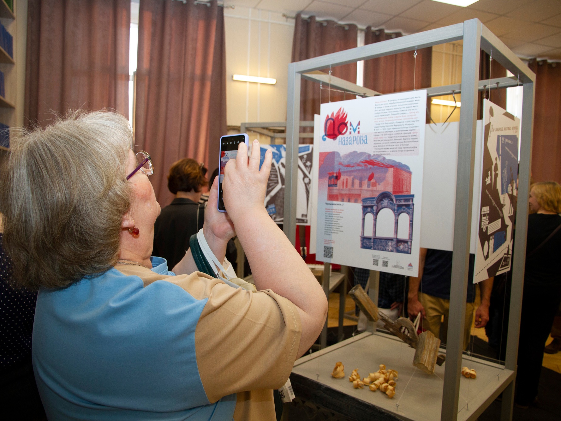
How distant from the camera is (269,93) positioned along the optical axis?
17.0 ft

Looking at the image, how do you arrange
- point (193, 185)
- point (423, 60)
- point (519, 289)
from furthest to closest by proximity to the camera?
point (423, 60) → point (193, 185) → point (519, 289)

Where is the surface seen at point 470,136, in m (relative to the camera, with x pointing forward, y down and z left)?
(1.14, -0.22, -0.57)

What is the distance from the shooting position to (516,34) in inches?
208

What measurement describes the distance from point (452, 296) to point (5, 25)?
14.9 ft

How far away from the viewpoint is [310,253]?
6.84ft

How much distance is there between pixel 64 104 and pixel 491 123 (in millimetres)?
4210

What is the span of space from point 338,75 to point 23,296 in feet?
15.8

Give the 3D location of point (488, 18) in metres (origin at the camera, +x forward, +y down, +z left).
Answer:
(4.82, -2.45, -2.65)

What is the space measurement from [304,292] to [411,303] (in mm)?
1856

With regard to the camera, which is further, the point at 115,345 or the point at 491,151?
the point at 491,151

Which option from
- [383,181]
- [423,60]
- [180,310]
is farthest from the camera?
[423,60]

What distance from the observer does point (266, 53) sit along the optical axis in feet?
16.7

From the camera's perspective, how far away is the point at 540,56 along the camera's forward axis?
243 inches

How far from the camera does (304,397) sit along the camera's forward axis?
1472 millimetres

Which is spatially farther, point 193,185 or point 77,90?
point 77,90

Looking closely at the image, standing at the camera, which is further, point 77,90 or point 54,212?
point 77,90

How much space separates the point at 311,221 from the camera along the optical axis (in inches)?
77.9

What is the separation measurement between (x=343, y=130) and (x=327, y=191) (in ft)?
0.86

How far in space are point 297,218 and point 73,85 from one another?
2922 mm

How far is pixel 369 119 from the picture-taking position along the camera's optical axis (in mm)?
1446

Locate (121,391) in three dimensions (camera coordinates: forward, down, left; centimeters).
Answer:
(59, 29, 26)

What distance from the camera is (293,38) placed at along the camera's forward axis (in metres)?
5.01
